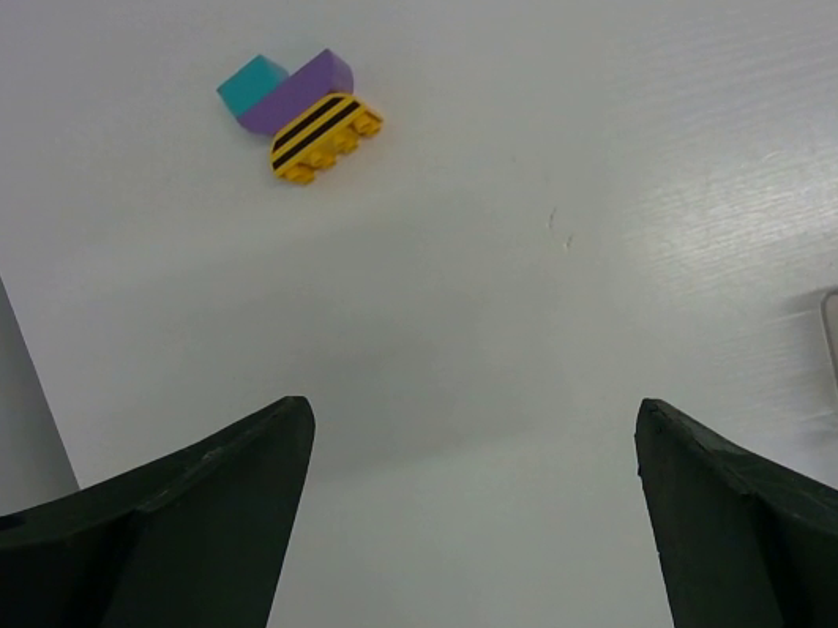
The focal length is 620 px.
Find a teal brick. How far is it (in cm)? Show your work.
Position in the image: (261, 76)
Opposite edges: (226, 104), (274, 64)
Apparent size = √((274 − 226)² + (104 − 64)²) = 62 px
Physical size ≈ 3.4 cm
Depth = focal length × physical size / apparent size = 620 × 3.4 / 62 = 34.0 cm
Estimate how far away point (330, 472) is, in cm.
38.9
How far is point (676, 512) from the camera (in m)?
0.117
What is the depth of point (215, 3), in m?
0.351
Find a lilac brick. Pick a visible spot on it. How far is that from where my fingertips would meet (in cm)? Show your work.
Where the fingertips would meet: pixel (470, 409), depth ≈ 14.9 cm
Lilac brick: pixel (327, 73), depth ≈ 31.9 cm
Forward = object depth − fingertip depth = 31.9 − 14.9 = 17.0 cm
Right of the fingertips ≈ -8.1 cm
Down from the fingertips ≈ -15.6 cm
Straight-line distance = √(forward² + right² + down²) = √(17.0² + (-8.1)² + (-15.6)²) = 24.5 cm
